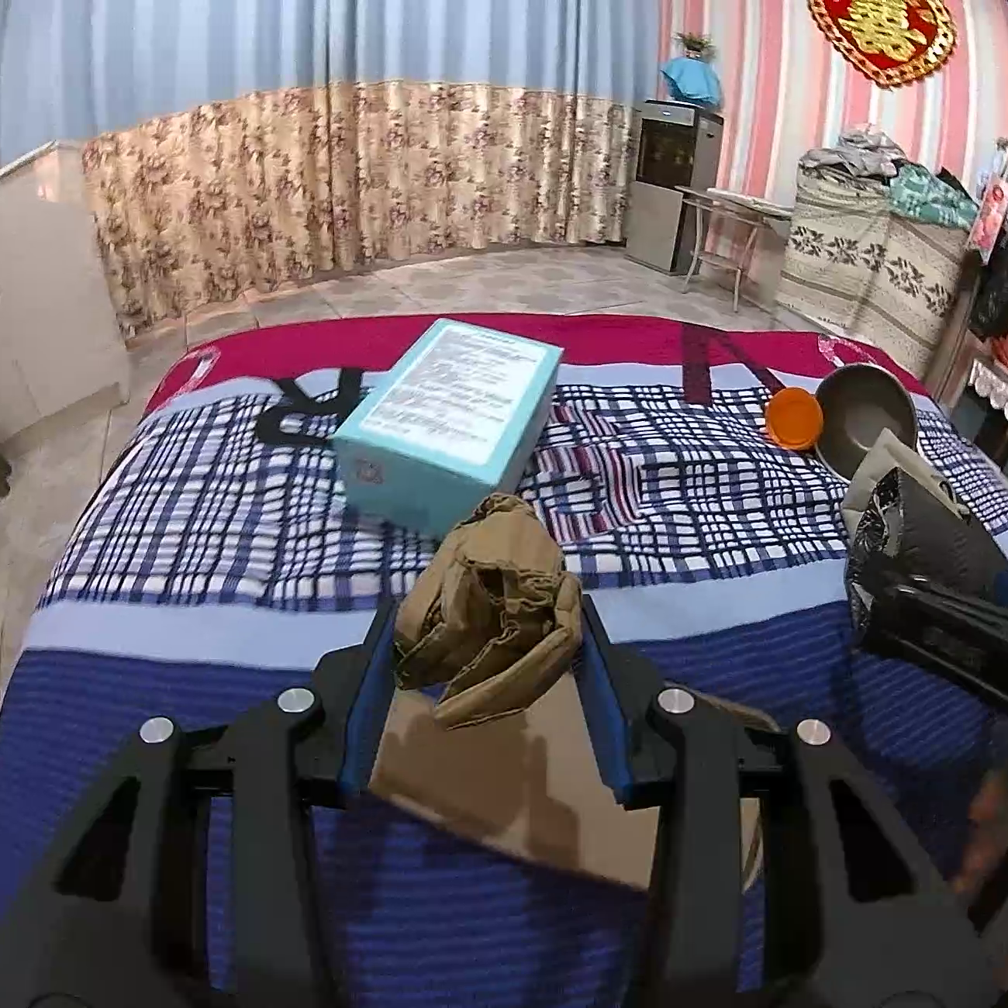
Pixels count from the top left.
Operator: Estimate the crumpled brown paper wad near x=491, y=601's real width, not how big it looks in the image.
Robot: 45 mm
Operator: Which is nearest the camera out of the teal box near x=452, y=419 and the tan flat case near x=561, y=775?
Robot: The tan flat case
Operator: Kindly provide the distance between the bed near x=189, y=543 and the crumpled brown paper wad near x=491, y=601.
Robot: 162 mm
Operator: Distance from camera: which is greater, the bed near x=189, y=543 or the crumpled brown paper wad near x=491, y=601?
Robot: The bed
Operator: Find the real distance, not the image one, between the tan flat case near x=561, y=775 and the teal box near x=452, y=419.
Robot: 142 mm
